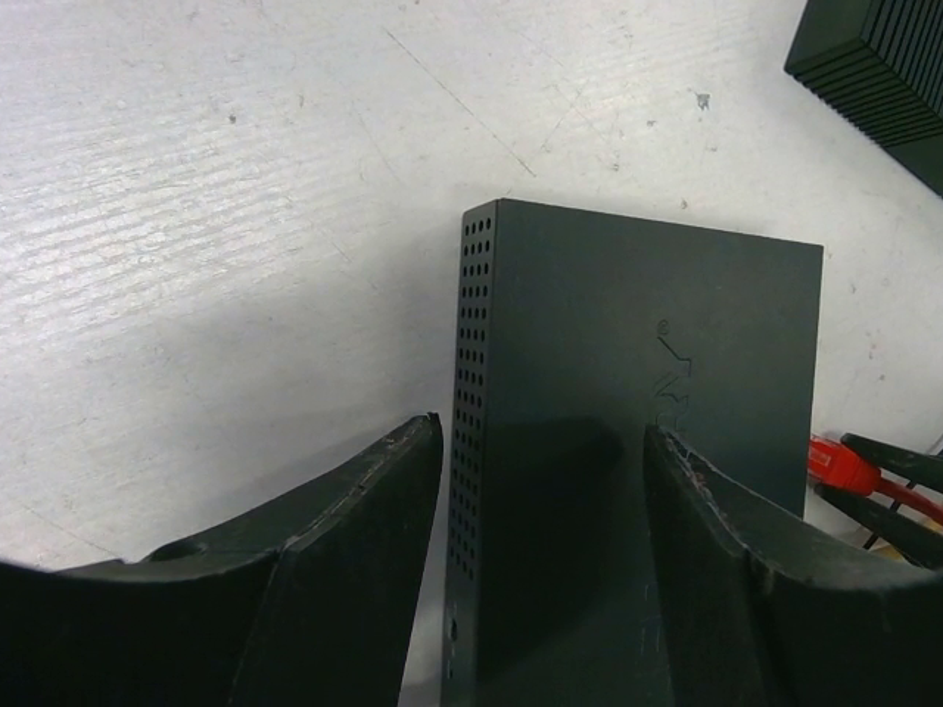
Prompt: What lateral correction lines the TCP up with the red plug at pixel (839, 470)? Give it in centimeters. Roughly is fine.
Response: right 9 centimeters

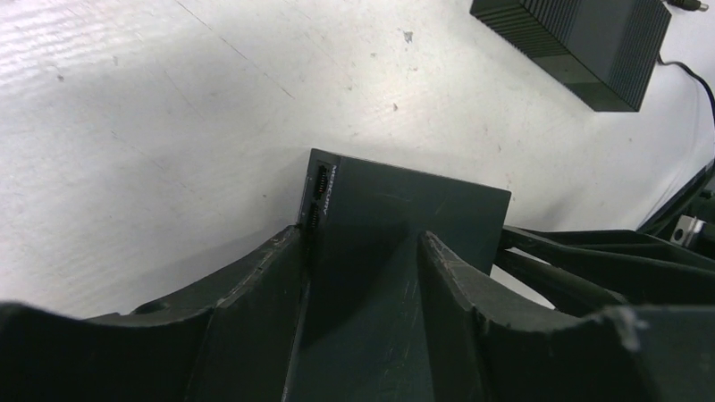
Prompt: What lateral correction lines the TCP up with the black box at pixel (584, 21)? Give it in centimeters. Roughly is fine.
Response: right 11 centimeters

